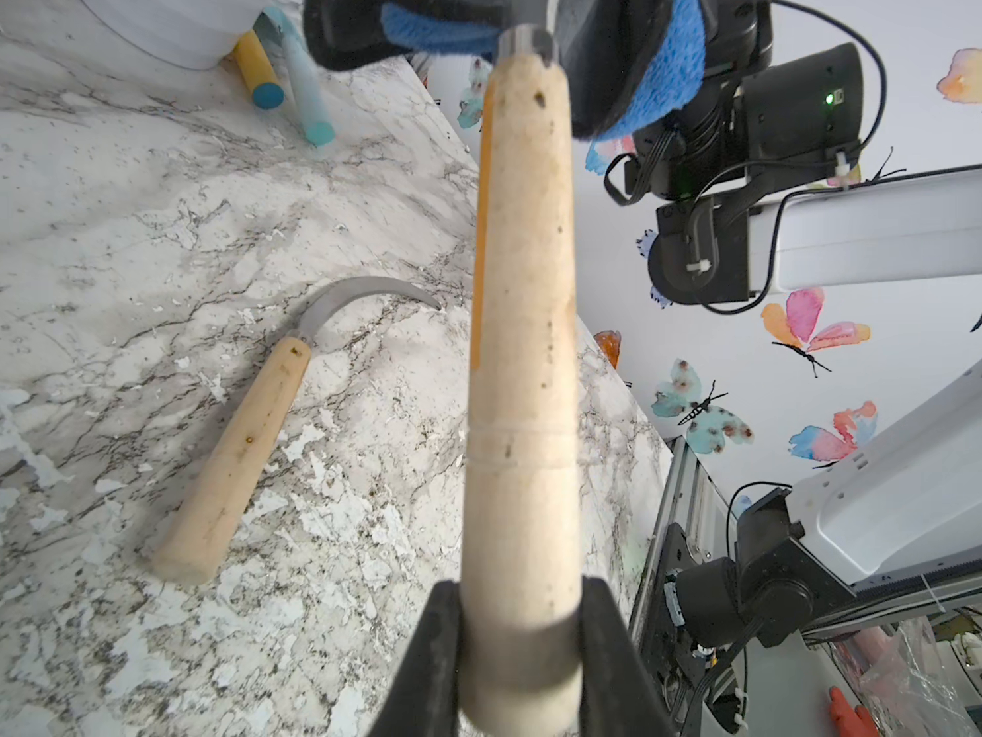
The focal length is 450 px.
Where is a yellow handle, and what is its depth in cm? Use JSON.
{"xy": [190, 553], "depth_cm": 17.1}
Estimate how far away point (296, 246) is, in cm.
32.4
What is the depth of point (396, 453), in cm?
29.4
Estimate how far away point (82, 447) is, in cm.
18.3
